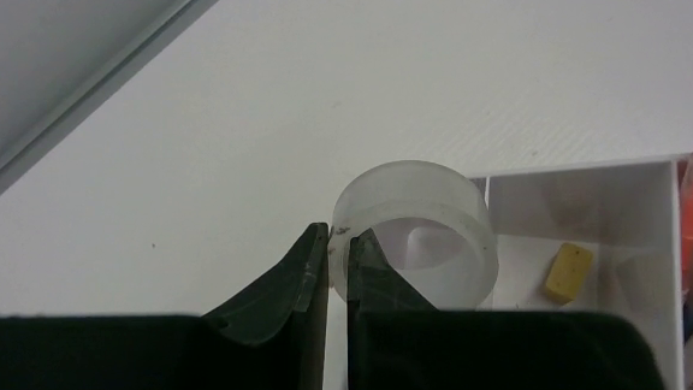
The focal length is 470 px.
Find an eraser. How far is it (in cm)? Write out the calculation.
Location: (567, 272)
Edges: (555, 302), (579, 245)
Apparent size = √((579 − 555)² + (302 − 245)²) = 62 px
True size ≈ 2.8 cm
Distance from the camera = focal length × true size / apparent size = 470 × 2.8 / 62 = 21.2 cm
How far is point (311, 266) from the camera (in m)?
0.107
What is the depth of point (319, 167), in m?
0.283
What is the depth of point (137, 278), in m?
0.296
